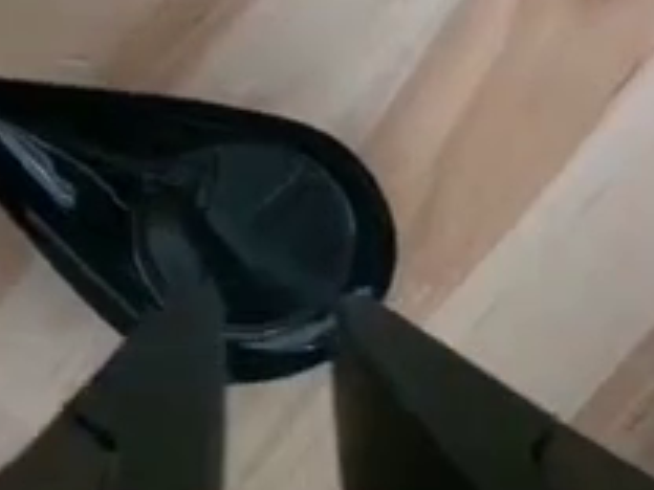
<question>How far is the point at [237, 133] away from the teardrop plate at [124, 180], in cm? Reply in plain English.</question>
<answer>My estimate is 2.1 centimetres.</answer>
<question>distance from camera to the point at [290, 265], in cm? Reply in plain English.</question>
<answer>Around 18.1 centimetres.</answer>
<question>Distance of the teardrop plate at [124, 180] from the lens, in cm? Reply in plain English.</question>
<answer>16.7 centimetres from the camera.</answer>
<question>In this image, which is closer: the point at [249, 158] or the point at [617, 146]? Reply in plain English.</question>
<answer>The point at [249, 158] is the nearer one.</answer>
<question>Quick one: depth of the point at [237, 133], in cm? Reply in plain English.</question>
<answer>Maybe 17.2 centimetres.</answer>
